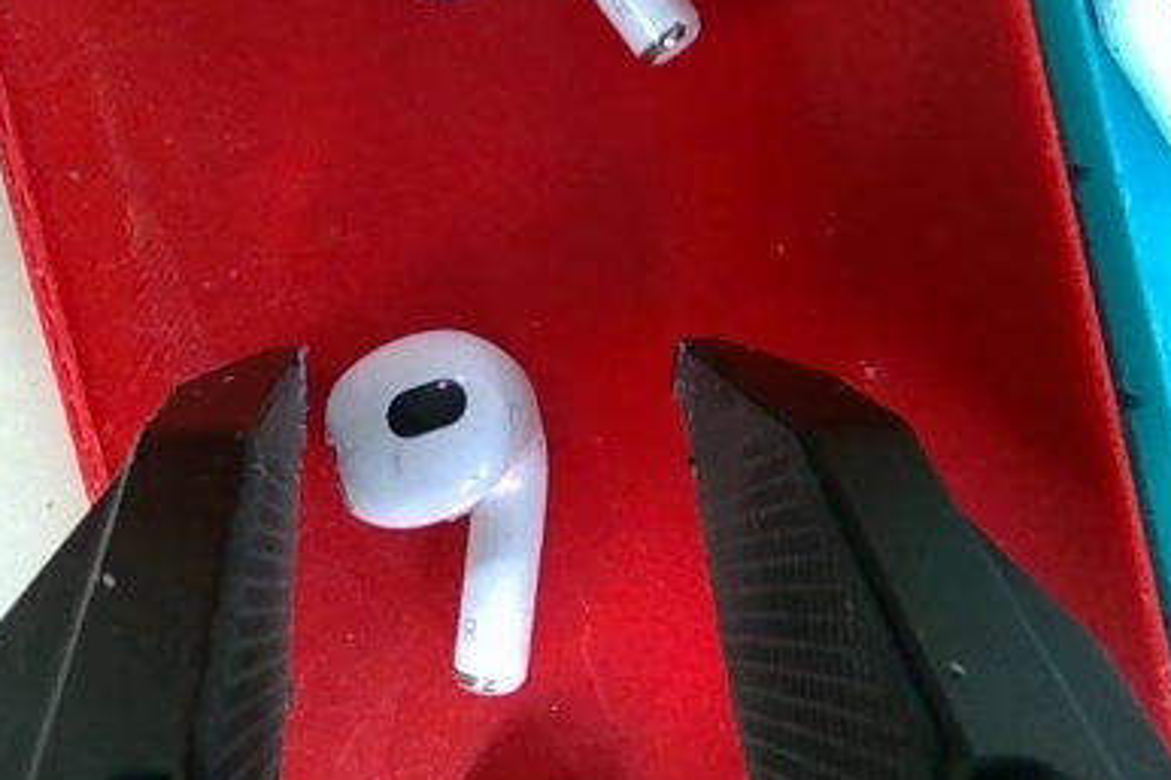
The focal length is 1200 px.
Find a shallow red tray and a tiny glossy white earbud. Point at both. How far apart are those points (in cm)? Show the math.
Shallow red tray: pixel (259, 147), depth ≈ 11.0 cm
Tiny glossy white earbud: pixel (435, 429), depth ≈ 10.1 cm
Difference in the image plane ≈ 3.0 cm
Depth difference = 11.0 − 10.1 = 0.9 cm
Straight-line distance = √(difference in the image plane² + depth difference²) = √(3.0² + 0.9²) = 3.1 cm
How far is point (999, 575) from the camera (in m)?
0.07
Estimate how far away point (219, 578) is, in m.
0.07
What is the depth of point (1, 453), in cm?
11.2
